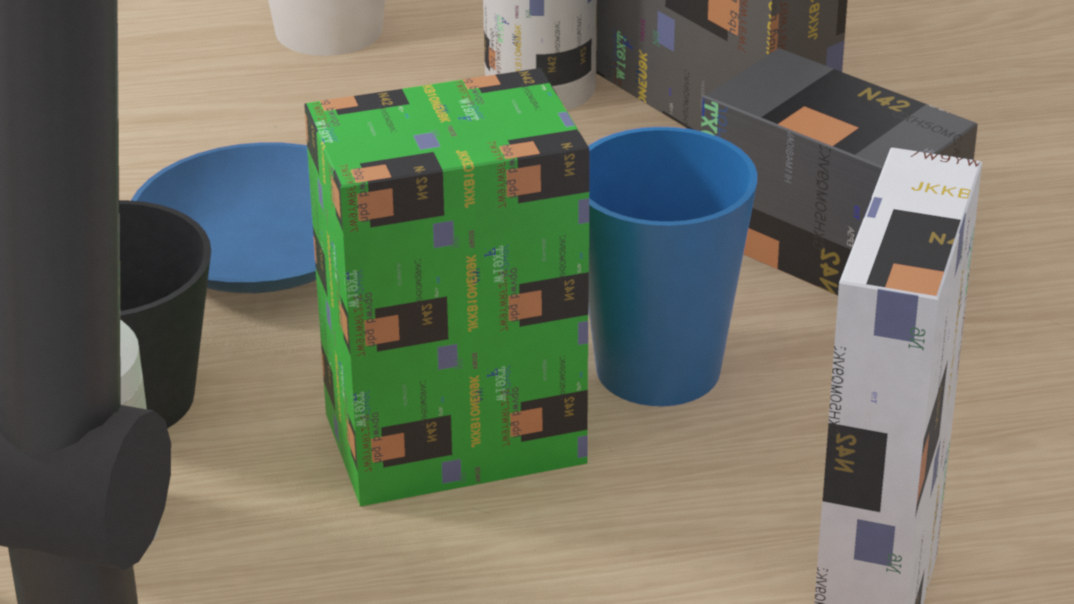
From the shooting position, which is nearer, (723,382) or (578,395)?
(578,395)

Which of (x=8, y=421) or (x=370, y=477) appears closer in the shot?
(x=8, y=421)

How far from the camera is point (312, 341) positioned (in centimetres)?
112.4

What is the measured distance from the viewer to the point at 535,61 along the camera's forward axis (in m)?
1.274

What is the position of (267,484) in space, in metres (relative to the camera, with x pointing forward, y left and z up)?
(1.039, 0.115, -0.077)

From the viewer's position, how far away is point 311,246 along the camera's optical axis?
1182 mm

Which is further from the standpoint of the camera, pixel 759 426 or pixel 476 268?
pixel 759 426

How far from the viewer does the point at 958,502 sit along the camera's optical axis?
1026 millimetres

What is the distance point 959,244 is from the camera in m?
0.858

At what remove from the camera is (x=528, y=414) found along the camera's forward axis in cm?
102.3

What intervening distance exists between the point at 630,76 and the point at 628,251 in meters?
0.292

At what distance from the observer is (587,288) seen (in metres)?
0.995

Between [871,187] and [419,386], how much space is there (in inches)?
9.55

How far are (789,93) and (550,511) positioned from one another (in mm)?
252

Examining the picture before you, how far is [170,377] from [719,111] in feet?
0.947

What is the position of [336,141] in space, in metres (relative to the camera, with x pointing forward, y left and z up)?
(0.962, 0.079, 0.063)

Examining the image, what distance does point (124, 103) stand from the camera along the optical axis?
1304mm
